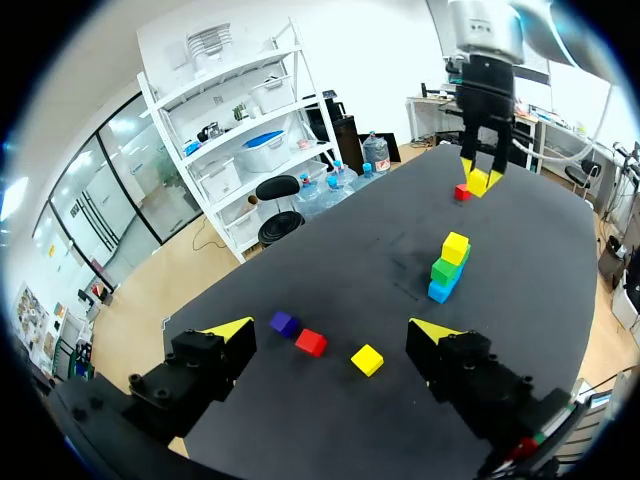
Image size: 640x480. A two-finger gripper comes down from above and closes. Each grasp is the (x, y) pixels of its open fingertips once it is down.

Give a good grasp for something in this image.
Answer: [[437, 251], [467, 267]]

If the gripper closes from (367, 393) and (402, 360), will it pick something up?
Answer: No

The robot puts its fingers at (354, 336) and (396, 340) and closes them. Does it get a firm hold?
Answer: No

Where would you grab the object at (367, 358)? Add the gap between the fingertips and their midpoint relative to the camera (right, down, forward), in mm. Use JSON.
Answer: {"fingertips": [[354, 375], [381, 349]], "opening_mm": 52, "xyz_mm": [52, 161, 252]}

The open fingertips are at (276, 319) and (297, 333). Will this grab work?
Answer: Yes

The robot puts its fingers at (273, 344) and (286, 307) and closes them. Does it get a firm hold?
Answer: Yes

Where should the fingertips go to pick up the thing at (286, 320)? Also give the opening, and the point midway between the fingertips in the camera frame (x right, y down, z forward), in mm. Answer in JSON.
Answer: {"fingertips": [[276, 310], [296, 345]], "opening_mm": 82, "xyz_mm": [-74, 138, 327]}

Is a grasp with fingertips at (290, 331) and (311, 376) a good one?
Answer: No

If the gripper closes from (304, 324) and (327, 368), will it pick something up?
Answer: Yes

